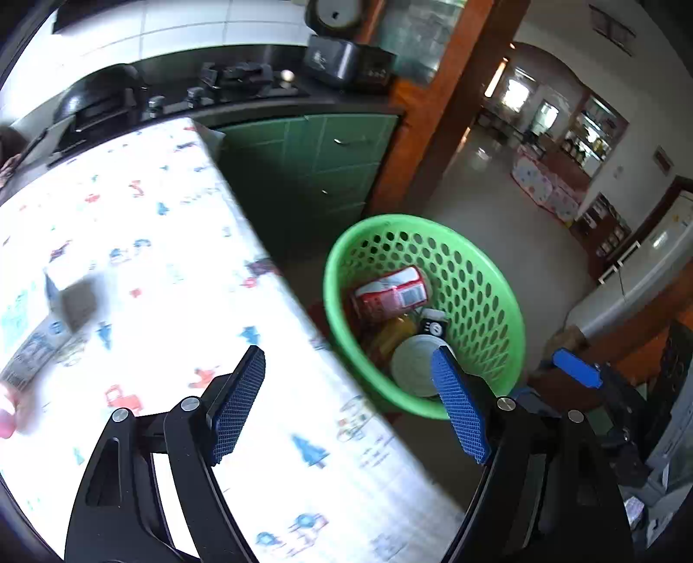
Question: If this image were projected onto a see-through screen, is the green perforated basket at (485, 277) on the right or left for viewers behind the screen?
Answer: left

Question: If the robot turned its wrist camera as little as possible so that the white vehicle-print cloth at (165, 243) just slipped out of view, would it turn left or right?
Answer: right

Question: If I pad the canvas so the green perforated basket at (485, 277) ends up centred, which side needs no padding, right or left?
Answer: left

